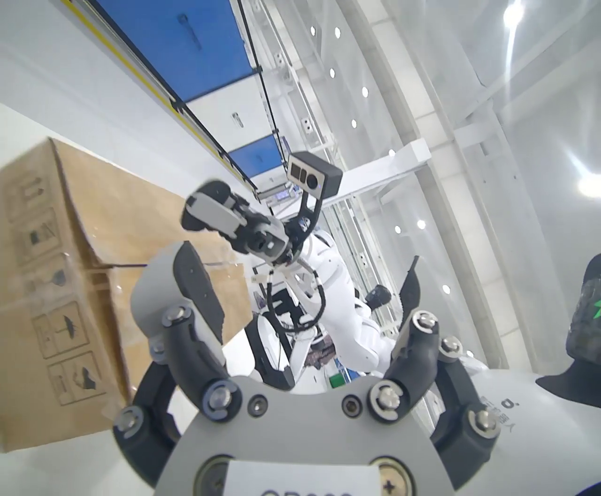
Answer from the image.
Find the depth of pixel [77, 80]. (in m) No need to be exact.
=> ~1.2 meters.
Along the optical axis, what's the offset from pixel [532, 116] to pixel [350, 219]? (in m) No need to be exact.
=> ~4.0 meters.
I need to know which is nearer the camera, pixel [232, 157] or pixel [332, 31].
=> Pixel [232, 157].
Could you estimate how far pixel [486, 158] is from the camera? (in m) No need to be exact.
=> ~4.3 meters.
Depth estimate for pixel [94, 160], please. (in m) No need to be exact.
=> ~0.2 meters.
